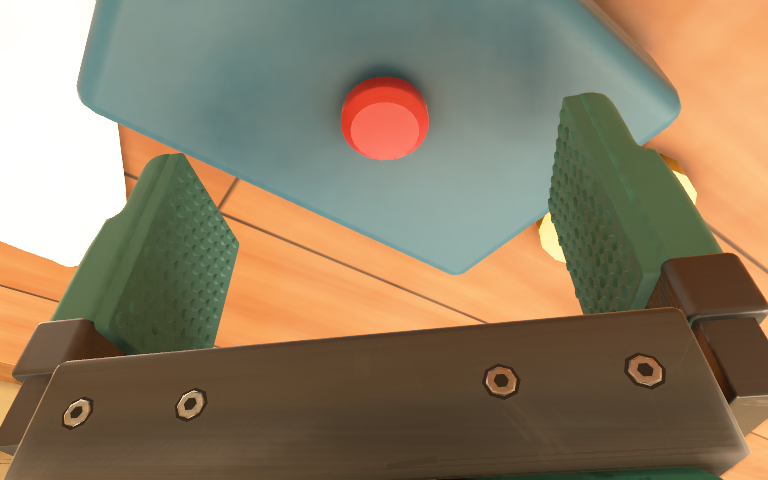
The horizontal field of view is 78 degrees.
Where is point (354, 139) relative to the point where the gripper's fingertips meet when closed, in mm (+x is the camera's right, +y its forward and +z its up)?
(-7, 9, 13)

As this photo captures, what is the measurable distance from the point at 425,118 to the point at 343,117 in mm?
24

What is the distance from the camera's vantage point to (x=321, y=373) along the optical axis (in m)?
0.066

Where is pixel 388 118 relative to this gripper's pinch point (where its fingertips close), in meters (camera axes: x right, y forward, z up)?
(0.003, 0.003, 0.018)

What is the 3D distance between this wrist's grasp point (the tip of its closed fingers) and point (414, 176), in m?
0.034

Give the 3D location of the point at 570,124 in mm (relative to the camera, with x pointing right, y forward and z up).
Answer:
(42, 107, 26)

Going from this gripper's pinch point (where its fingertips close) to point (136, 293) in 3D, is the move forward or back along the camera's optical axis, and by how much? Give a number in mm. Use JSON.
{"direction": "back", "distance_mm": 33}

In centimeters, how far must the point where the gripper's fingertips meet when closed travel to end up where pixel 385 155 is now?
1.6

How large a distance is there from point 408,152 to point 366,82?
24 mm

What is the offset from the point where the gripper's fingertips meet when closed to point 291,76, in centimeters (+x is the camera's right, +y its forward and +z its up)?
(-2.4, 0.3, 3.0)

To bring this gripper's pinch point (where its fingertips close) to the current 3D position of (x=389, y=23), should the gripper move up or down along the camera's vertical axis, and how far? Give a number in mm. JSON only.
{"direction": "up", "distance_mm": 40}

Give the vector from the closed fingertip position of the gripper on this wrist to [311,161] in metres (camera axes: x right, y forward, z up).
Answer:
(-0.022, 0.026, 0.010)

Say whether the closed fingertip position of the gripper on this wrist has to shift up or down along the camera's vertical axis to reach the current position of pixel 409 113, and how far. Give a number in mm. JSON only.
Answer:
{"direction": "up", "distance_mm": 19}

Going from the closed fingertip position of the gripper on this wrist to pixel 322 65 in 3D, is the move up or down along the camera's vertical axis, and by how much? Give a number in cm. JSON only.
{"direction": "up", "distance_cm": 3.2}

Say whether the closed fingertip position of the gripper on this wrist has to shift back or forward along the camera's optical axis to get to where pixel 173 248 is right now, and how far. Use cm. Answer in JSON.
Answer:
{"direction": "back", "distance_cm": 1.8}

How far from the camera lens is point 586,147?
98mm

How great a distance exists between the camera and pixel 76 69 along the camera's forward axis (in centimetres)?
16.9

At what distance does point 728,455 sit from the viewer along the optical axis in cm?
5.2

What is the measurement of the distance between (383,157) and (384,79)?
23mm

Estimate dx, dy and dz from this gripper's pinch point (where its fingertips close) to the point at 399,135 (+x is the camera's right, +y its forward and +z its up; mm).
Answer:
(7, 8, 14)
